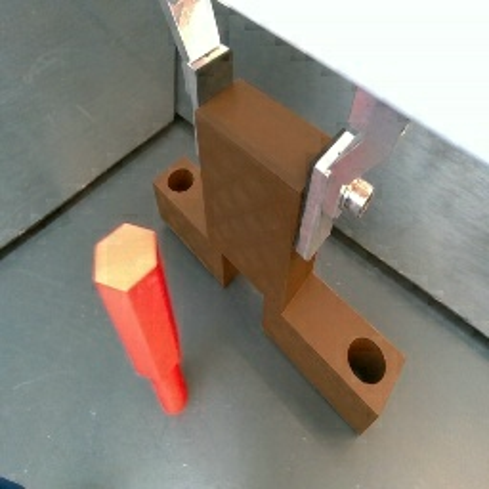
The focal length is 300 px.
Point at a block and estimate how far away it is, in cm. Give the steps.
Position in the image: (130, 281)
Opposite edges: (114, 327), (172, 313)
Apparent size = √((172 − 114)² + (327 − 313)²) = 60 px
True size ≈ 2.1 cm
Depth = focal length × true size / apparent size = 300 × 2.1 / 60 = 10.5 cm
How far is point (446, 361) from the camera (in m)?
0.186
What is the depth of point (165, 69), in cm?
30.1
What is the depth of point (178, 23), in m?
0.136
